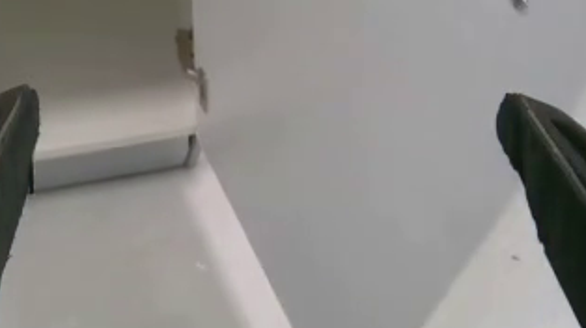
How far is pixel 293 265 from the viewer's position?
2.023 feet

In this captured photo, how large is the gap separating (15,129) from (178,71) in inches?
27.04

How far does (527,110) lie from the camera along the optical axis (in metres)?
0.12

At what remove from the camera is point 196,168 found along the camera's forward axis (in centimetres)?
85.2

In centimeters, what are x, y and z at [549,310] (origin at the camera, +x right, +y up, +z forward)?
(31.3, -17.9, 79.9)

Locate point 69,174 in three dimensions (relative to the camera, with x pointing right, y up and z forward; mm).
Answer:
(-310, -15, 822)

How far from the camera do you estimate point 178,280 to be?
0.76 meters

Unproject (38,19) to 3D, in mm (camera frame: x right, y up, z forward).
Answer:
(-351, 199, 797)

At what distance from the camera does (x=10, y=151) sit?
104 mm

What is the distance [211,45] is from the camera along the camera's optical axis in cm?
62.6

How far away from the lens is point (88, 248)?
2.518 ft

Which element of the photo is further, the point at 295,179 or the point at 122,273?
the point at 122,273

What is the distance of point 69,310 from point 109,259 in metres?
0.08

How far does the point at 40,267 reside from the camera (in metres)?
0.75

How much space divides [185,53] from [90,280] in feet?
1.00

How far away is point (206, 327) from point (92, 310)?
13.9 centimetres

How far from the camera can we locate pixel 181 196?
2.708 ft

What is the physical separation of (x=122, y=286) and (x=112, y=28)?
0.34 m

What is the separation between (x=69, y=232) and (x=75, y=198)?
0.165ft
